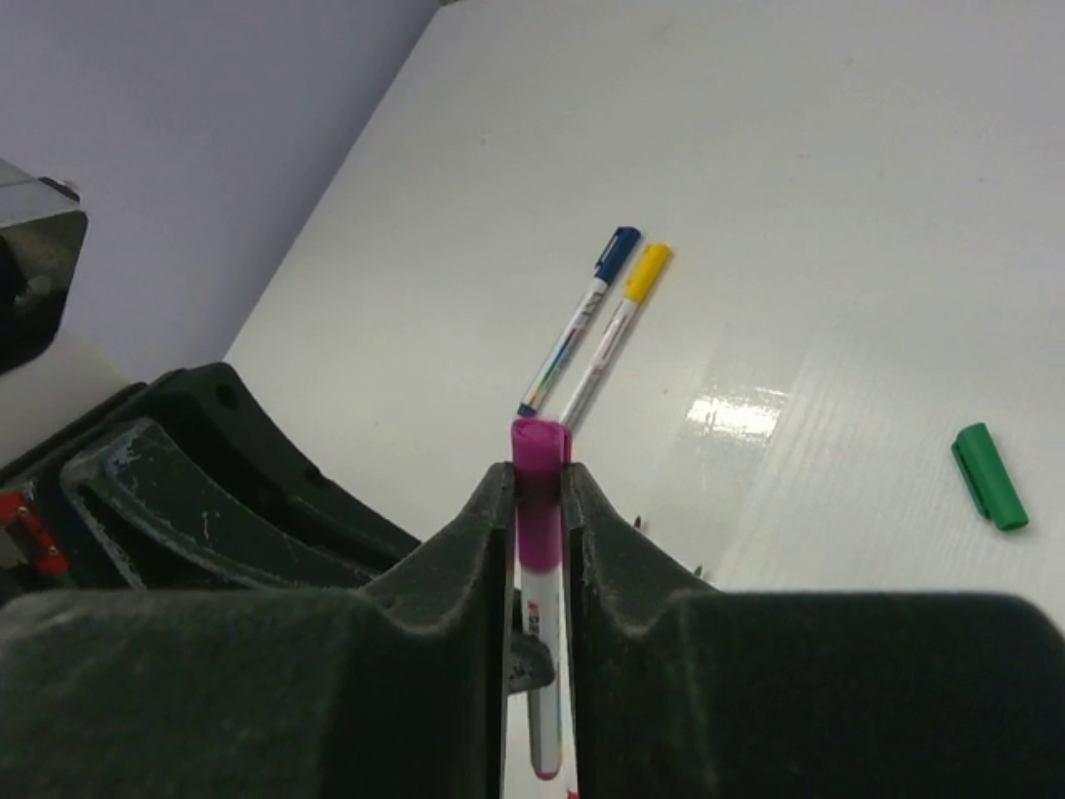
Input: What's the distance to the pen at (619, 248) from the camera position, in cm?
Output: 41.2
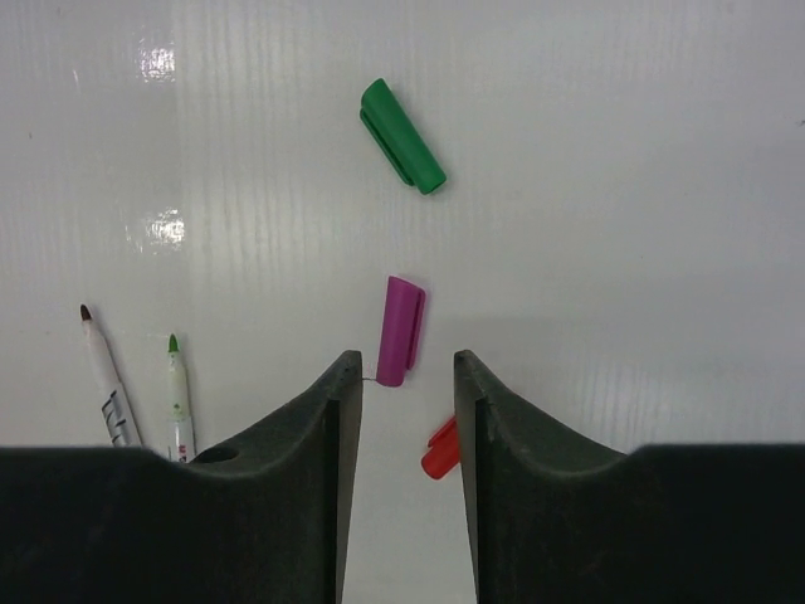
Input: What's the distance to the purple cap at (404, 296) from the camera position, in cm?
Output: 18.2
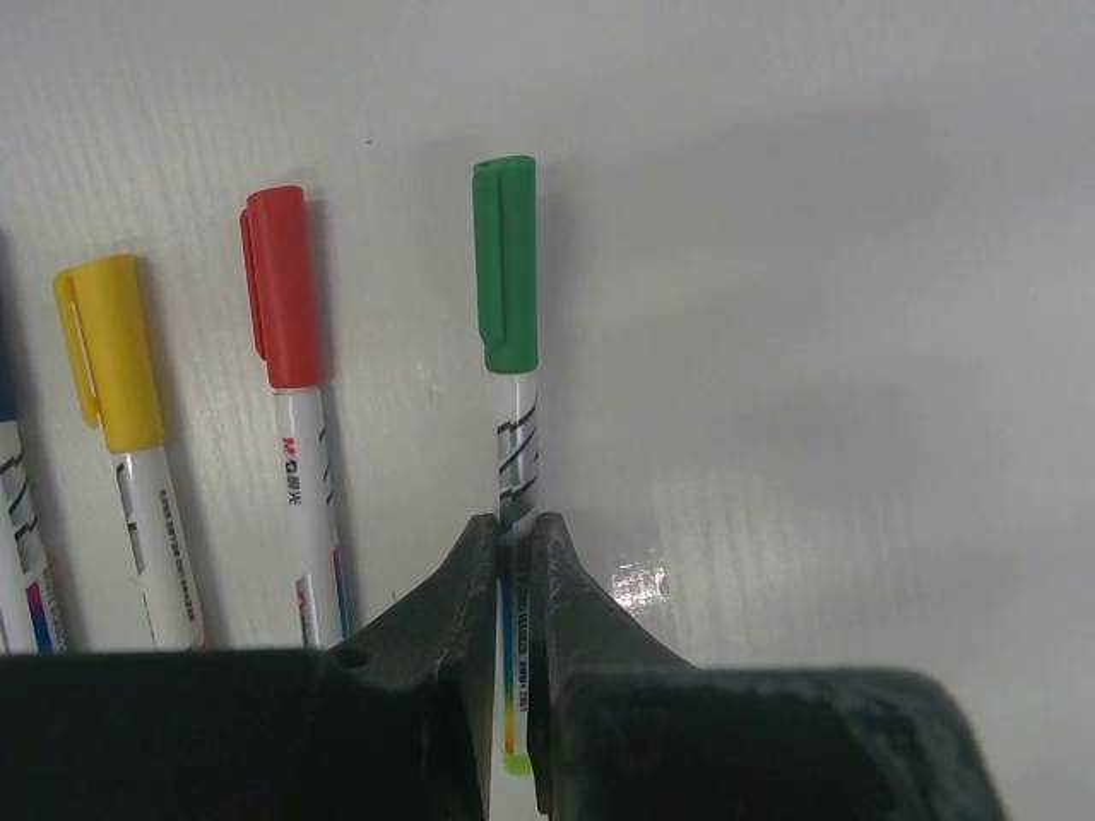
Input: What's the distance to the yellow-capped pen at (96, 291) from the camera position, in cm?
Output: 13.5
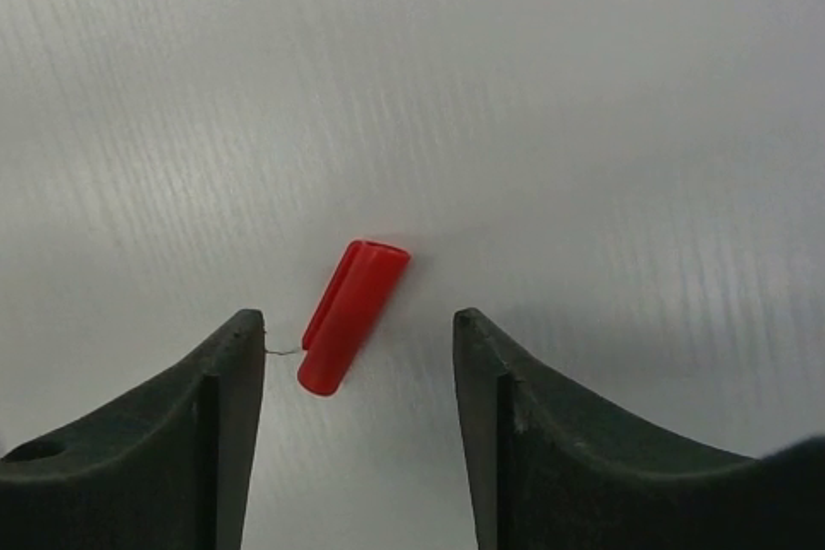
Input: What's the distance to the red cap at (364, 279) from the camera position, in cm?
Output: 15.6
